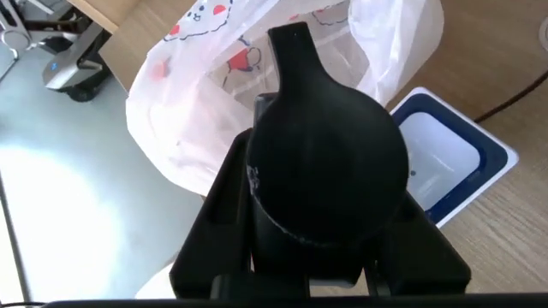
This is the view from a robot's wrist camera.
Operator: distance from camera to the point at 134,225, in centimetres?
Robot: Its depth is about 136.4 centimetres.
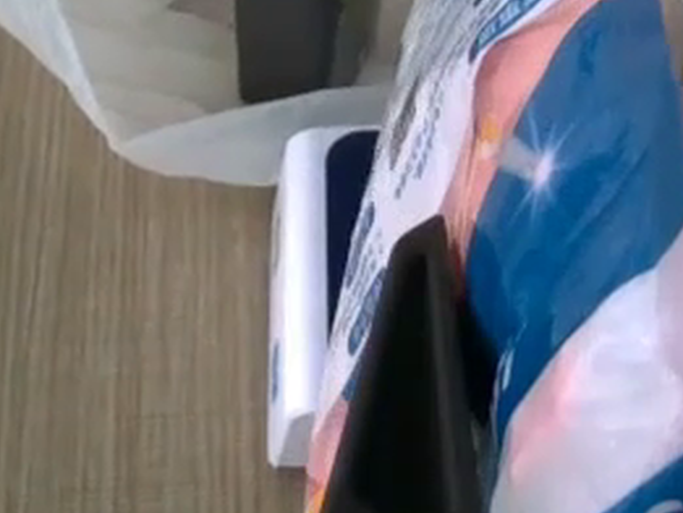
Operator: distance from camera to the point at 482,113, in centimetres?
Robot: Its depth is about 10.0 centimetres.
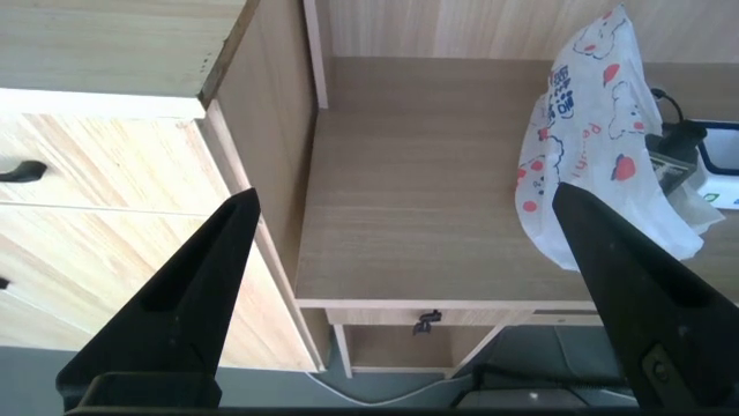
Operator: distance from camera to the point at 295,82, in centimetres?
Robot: Its depth is about 51.1 centimetres.
